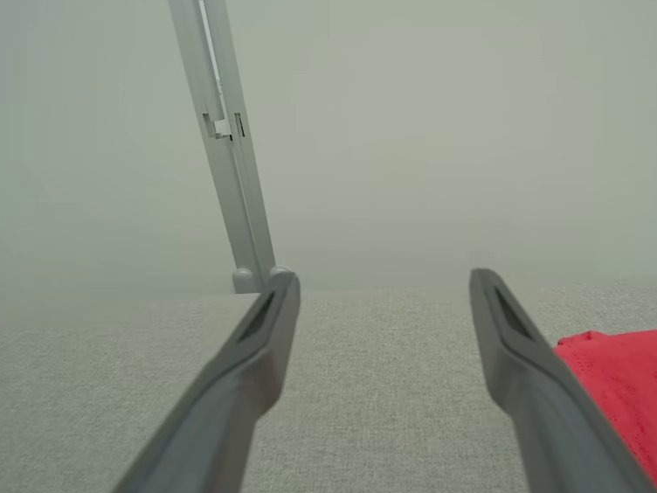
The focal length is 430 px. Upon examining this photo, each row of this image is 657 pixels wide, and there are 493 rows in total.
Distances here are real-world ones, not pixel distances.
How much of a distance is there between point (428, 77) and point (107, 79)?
0.473m

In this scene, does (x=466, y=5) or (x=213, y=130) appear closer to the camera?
(x=466, y=5)

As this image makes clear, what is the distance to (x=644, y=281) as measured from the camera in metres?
0.398

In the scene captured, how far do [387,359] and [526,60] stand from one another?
0.475 meters

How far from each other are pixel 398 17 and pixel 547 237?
0.403 meters

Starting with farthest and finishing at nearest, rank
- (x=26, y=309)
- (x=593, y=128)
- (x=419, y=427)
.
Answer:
(x=593, y=128), (x=26, y=309), (x=419, y=427)

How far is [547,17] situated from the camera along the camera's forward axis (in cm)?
54.0

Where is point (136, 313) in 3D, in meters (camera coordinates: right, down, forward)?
(-0.189, 0.067, 0.446)

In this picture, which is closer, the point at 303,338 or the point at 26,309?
the point at 303,338

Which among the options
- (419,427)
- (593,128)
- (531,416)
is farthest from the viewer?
(593,128)

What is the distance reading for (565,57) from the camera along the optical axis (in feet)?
1.823

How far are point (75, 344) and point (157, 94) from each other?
0.412 meters

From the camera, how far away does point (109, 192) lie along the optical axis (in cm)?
75.0

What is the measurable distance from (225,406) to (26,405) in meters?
0.338

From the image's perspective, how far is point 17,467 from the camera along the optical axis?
0.279 meters

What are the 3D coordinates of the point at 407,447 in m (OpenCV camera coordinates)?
(0.047, 0.120, 0.251)

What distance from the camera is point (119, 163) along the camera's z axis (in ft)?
2.376

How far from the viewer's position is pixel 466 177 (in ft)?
2.123

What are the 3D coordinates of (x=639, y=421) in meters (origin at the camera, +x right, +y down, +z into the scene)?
(0.156, 0.088, 0.199)

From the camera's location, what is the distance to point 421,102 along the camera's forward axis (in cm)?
61.1

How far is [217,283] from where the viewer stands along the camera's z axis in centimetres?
80.3

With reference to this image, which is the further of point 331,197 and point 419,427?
point 331,197

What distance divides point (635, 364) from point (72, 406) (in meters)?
0.369
